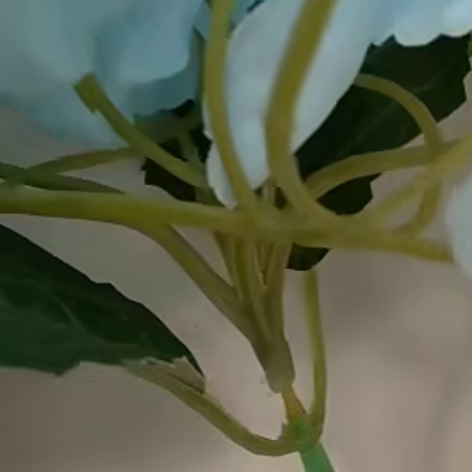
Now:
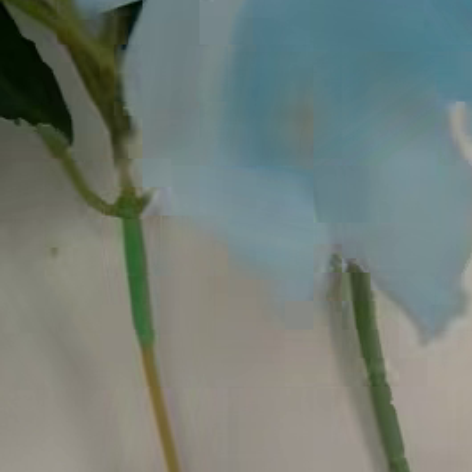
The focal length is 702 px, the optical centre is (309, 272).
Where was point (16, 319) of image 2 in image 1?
out of view
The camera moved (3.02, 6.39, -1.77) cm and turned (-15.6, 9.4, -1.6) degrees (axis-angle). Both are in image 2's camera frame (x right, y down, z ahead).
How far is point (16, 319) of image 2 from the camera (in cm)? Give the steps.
Match in image 1: out of view, so can't triangulate
Estimated depth ≈ 14.9 cm
